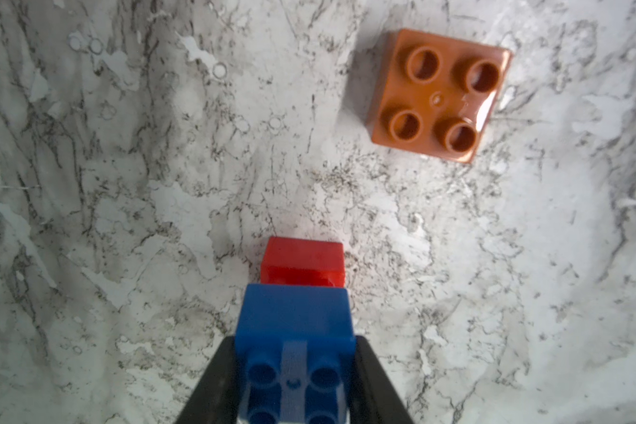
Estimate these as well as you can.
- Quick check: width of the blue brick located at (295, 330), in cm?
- Roughly 3.0 centimetres.
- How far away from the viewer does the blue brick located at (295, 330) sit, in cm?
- Roughly 8.2 centimetres.
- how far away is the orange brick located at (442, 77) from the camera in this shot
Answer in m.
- Roughly 0.088 metres.
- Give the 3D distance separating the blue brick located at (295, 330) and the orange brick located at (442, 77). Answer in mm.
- Roughly 74 millimetres.
